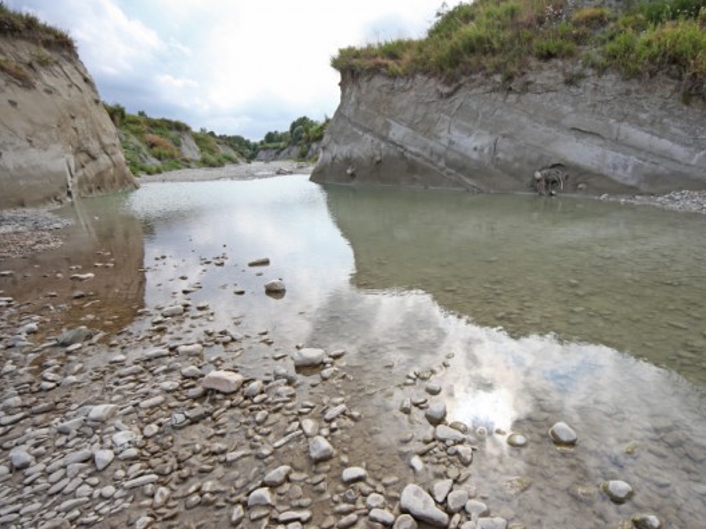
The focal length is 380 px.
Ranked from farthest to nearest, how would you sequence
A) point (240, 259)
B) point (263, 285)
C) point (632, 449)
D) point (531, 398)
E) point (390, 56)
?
point (390, 56) > point (240, 259) > point (263, 285) > point (531, 398) > point (632, 449)

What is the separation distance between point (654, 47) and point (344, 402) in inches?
578

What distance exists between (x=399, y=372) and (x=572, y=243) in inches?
205

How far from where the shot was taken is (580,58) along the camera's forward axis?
12.6m

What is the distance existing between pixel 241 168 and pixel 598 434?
1949 inches

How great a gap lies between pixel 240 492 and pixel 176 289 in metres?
4.13

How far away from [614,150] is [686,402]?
37.9ft

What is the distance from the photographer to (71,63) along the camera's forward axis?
66.7ft

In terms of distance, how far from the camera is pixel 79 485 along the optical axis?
2.38 m

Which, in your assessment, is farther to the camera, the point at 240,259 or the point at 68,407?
the point at 240,259

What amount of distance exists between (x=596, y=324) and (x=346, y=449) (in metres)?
2.94

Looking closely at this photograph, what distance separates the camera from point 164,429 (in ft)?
9.22

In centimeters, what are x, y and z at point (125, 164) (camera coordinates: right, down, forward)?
(-1234, -555, 2335)

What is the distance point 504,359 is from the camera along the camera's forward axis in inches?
128

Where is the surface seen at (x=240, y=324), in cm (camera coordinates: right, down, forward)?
(-121, 68, 446)

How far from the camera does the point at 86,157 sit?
1946cm

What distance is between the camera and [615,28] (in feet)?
41.0

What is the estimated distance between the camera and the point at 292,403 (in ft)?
9.72

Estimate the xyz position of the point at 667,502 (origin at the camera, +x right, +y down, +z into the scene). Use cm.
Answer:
(165, 125, 174)

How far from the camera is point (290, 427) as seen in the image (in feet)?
8.83

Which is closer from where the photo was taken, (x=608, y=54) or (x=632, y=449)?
(x=632, y=449)

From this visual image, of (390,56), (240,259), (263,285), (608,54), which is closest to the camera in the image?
(263,285)

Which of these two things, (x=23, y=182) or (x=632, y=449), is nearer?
(x=632, y=449)
